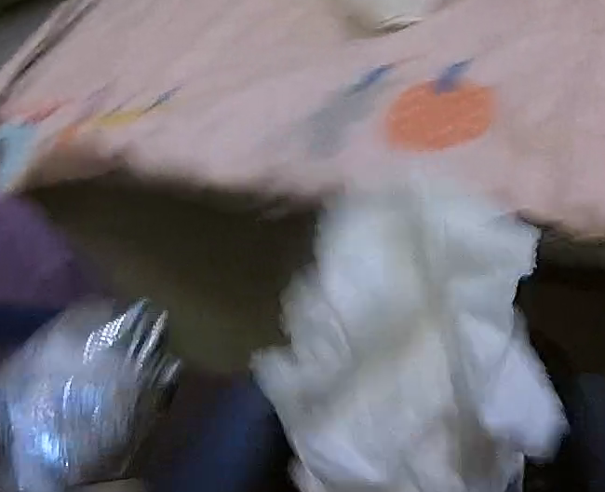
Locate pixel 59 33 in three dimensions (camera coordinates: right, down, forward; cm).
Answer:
(-27.7, -22.7, 56.4)

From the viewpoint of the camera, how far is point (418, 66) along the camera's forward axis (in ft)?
0.86

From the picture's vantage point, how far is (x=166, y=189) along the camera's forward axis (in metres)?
0.30

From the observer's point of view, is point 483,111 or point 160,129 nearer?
point 483,111

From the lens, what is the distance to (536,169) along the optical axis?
0.19m

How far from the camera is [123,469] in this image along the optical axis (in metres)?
0.17

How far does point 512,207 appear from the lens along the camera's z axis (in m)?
0.19

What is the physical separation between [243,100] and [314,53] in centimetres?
5.0

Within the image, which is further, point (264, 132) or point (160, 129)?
point (160, 129)

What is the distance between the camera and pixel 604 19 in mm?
231

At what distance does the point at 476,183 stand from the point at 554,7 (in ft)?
0.41

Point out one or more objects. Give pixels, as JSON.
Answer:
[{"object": "white crumpled tissue wad", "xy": [417, 378]}]

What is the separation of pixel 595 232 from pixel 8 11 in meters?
0.94

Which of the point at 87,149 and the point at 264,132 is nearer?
the point at 264,132

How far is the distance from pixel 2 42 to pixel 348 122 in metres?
0.68

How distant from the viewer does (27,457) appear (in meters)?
0.15

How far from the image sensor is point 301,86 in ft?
0.94

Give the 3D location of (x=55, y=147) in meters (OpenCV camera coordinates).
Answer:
(-0.163, -0.062, 0.347)
